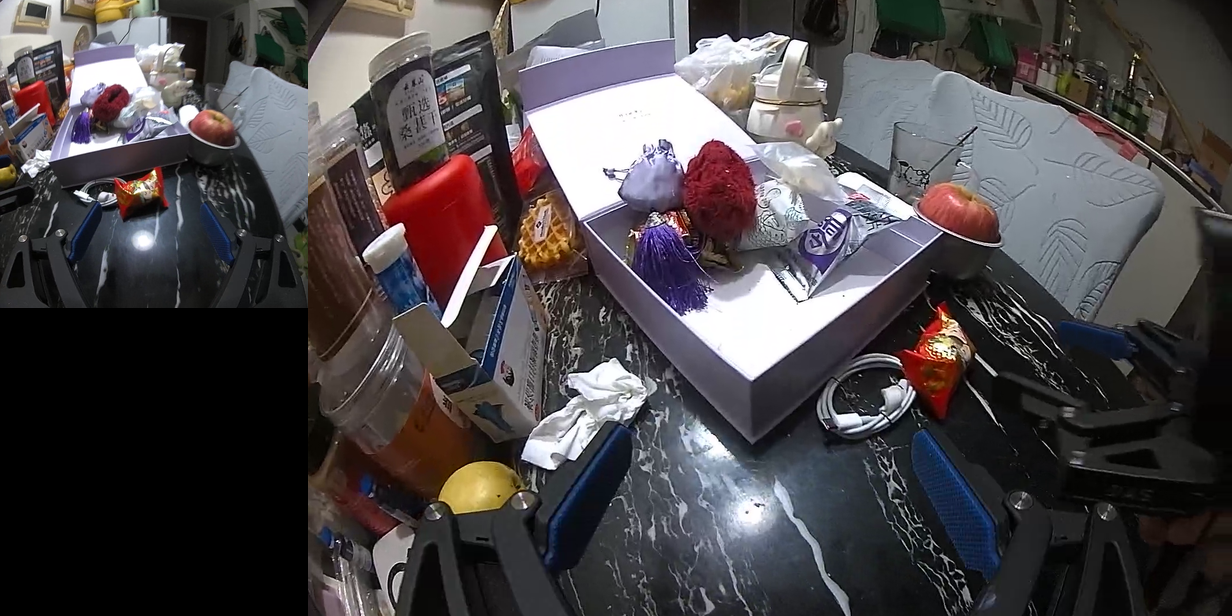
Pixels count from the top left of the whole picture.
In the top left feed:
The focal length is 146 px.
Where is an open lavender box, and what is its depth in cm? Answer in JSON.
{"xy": [118, 159], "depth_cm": 20.7}
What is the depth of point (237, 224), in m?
0.17
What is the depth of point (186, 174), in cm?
23.4
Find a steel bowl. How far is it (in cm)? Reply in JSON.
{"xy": [208, 153], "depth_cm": 21.5}
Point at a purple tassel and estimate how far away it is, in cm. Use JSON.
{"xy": [82, 129], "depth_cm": 29.1}
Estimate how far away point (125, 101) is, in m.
0.31
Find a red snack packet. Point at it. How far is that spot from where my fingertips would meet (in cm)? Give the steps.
Where the fingertips would meet: pixel (152, 201), depth ≈ 12.9 cm
Red snack packet: pixel (141, 192), depth ≈ 17.0 cm
Ahead = object depth - fingertip depth = 17.0 - 12.9 = 4.1 cm
Right of the fingertips ≈ -1.3 cm
Down from the fingertips ≈ 0.0 cm
Straight-line distance = √(ahead² + right² + down²) = √(4.1² + (-1.3)² + 0.0²) = 4.3 cm
